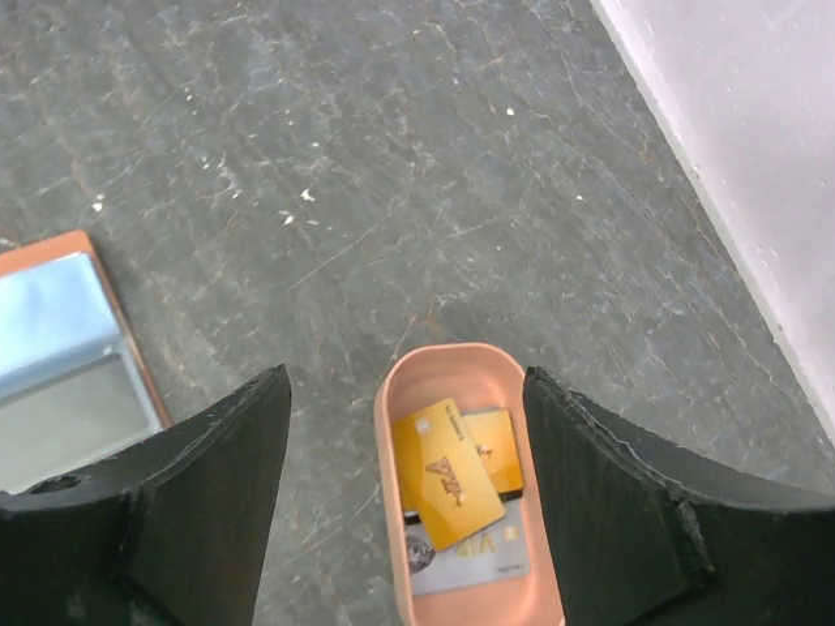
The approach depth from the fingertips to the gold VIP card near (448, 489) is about 62 millimetres.
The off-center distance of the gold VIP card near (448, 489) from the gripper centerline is 25 millimetres to the right.
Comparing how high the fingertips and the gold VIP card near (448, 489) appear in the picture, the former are higher.
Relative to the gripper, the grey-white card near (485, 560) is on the right.
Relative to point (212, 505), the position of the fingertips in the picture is higher.
